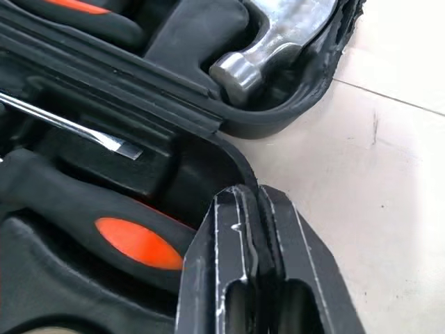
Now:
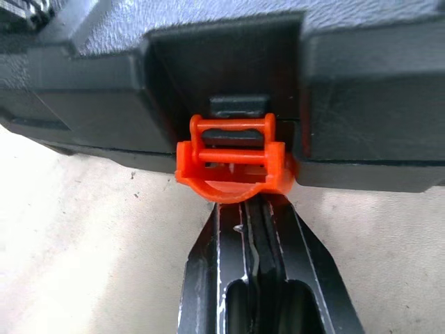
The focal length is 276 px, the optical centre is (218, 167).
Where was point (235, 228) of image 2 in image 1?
on the gripper
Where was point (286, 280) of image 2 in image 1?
on the gripper
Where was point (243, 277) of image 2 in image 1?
moved
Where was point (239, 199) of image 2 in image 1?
moved
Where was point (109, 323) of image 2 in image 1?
out of view
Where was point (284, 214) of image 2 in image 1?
on the gripper
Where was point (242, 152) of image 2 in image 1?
out of view
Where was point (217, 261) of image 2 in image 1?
on the gripper
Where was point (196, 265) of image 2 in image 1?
on the gripper
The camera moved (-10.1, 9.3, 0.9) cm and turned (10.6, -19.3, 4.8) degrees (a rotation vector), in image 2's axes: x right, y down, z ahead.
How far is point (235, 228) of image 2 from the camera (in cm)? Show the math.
Same point in image 1: it moves with the camera, so can't triangulate
Estimated depth ≈ 6.7 cm
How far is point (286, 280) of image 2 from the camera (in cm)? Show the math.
Same point in image 1: it moves with the camera, so can't triangulate
Estimated depth ≈ 5.7 cm
